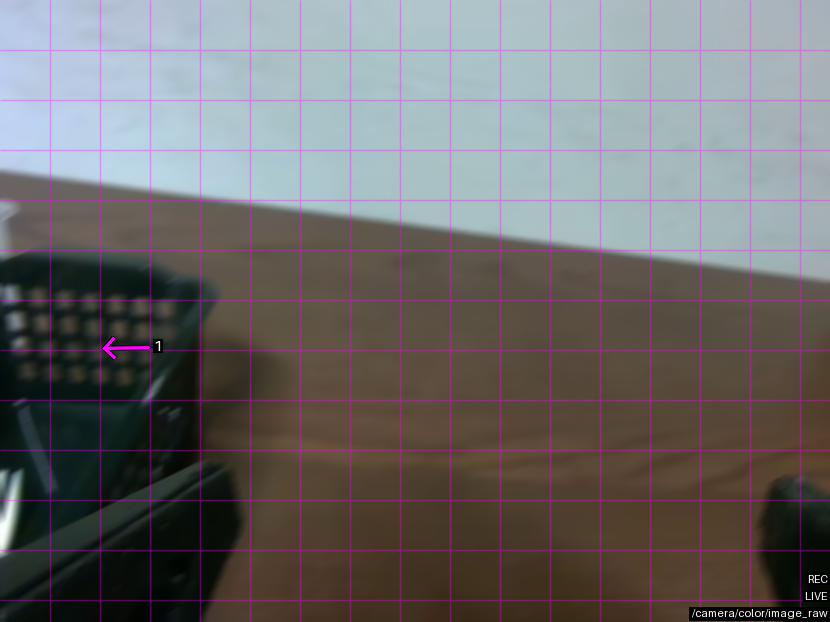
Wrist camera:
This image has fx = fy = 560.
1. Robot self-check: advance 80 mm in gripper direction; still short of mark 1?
yes
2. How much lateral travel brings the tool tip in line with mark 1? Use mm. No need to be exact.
218 mm left
